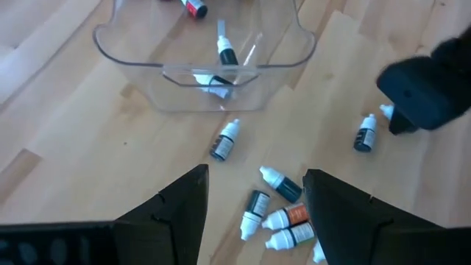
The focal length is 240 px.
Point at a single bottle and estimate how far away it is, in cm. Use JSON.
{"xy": [366, 134], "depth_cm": 28.6}
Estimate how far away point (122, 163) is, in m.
0.258
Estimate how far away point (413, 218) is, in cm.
6.4
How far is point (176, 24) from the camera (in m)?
0.323
